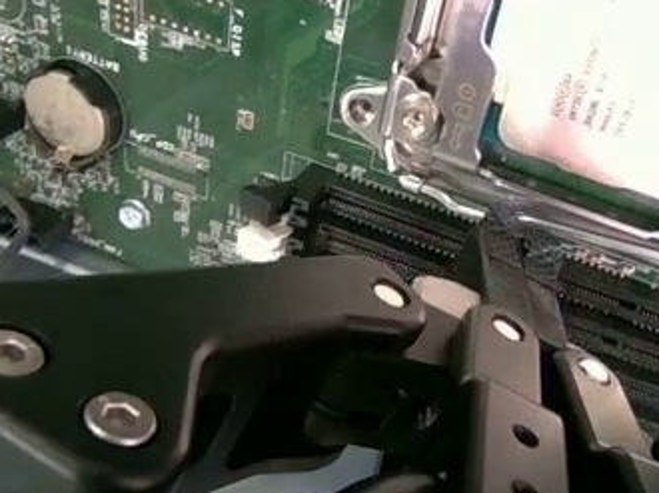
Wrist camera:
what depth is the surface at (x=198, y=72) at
around 177 mm
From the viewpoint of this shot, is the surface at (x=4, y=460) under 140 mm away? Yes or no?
yes
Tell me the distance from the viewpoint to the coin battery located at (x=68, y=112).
around 188 mm
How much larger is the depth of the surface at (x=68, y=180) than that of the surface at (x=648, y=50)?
around 79 mm
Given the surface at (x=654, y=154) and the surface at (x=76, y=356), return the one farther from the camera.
the surface at (x=654, y=154)
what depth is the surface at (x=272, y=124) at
around 176 mm
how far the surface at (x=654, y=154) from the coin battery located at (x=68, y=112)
around 126 mm
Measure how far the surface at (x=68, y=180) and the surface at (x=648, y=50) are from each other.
around 142 mm
